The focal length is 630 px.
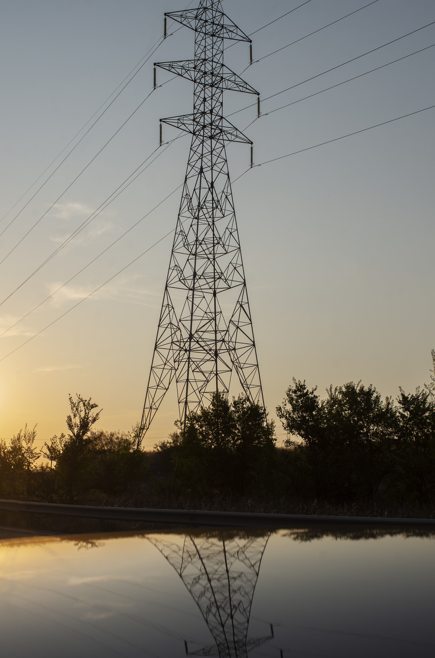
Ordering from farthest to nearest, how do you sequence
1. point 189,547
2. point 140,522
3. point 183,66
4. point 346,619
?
point 183,66 > point 140,522 > point 189,547 > point 346,619

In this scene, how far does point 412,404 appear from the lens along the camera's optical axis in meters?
23.9

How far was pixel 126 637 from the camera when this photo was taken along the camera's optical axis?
4671mm

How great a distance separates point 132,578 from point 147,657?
2.49 metres

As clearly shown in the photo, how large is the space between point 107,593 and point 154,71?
92.4ft

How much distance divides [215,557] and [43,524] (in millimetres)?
10416

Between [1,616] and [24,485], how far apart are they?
816 inches

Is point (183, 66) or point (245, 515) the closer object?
point (245, 515)

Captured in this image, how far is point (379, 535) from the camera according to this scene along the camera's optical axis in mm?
9166

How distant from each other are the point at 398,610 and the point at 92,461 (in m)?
19.0

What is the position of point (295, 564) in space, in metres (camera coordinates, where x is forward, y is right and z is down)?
(7.20, 0.89, 2.71)

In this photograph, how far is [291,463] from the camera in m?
23.5

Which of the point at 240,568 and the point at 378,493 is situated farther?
the point at 378,493

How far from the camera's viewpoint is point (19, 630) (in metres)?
4.97

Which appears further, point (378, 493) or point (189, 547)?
point (378, 493)

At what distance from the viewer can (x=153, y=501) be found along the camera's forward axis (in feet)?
62.7

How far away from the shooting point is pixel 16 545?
9901 millimetres

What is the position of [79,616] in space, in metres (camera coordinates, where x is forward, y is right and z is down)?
(5.28, -1.17, 2.44)

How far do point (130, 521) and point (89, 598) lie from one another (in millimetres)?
8452

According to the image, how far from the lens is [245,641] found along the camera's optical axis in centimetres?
451

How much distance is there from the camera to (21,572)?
7.31 meters

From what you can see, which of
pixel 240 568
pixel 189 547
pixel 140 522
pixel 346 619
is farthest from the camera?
pixel 140 522

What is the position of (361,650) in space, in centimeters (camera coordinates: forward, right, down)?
(428, 99, 220)
